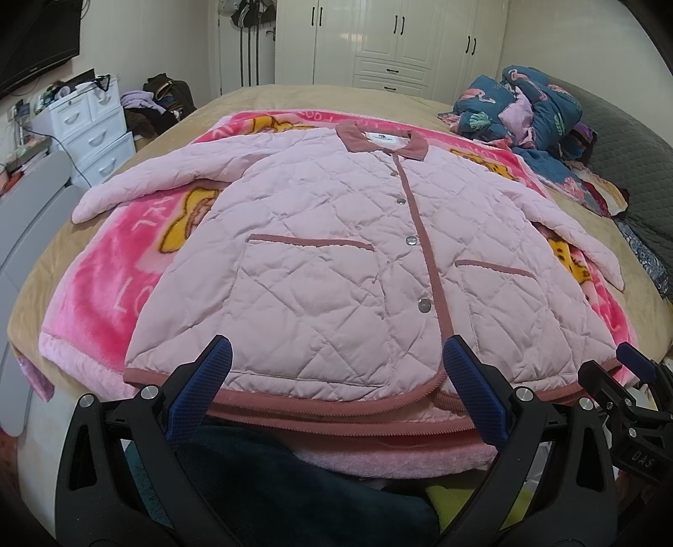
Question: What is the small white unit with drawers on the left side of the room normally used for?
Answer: Storing small belongings

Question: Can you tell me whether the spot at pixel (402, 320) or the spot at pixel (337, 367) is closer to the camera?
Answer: The spot at pixel (337, 367).

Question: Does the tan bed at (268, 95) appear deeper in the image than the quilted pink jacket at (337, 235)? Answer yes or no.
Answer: Yes.

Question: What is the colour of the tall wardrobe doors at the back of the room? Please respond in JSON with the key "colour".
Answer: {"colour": "white"}

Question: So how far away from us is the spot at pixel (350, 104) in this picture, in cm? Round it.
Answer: 104 cm.

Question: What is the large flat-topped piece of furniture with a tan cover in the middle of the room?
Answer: It is a bed.

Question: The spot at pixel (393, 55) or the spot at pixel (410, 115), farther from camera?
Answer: The spot at pixel (393, 55).

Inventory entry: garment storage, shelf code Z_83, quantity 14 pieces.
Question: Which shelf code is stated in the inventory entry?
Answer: The stated shelf code is Z_83.

